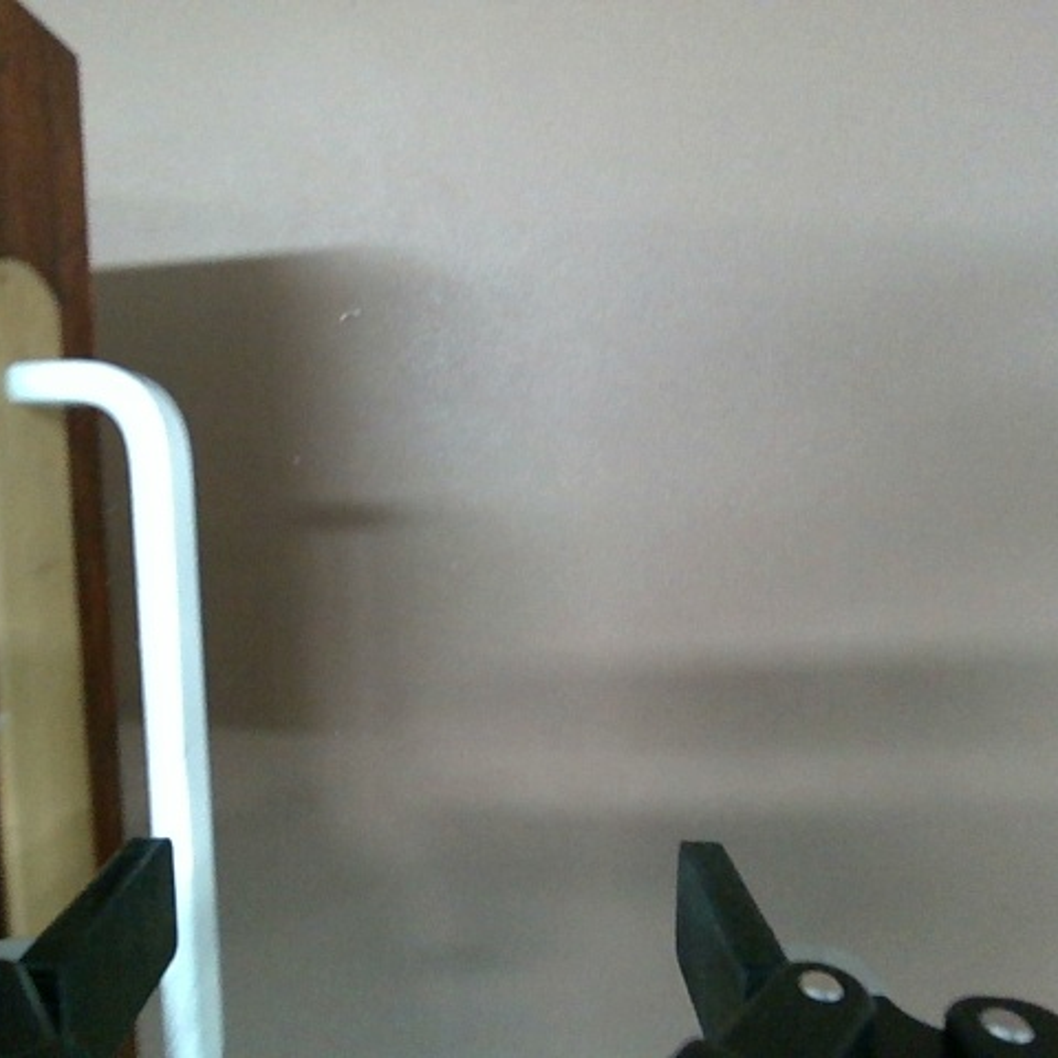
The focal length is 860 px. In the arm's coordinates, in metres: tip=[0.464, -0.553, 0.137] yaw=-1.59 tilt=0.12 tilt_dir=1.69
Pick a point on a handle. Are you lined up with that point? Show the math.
Handle: pixel (150, 424)
Where the gripper would land: (501, 669)
Offset right in the picture ≈ -0.051 m
Offset up in the picture ≈ 0.084 m
Picture right, in the arm's axes = (cos(yaw), sin(yaw)) = (cos(-1.59), sin(-1.59)) = (-0.019, -1.000)
Picture up, in the arm's axes = (-sin(yaw), cos(yaw)) = (1.000, -0.019)
Move = offset right × picture right + offset up × picture up = -0.051 × (-0.019, -1.000) + 0.084 × (1.000, -0.019) = (0.085, 0.049) m
Target = tip + move = (0.464, -0.553) + (0.085, 0.049) = (0.549, -0.504) m
Length of the move = √(0.085² + 0.049²) = 0.098 m
Lined up (within 0.02 m)? 0.098 ≥ 0.02, so no
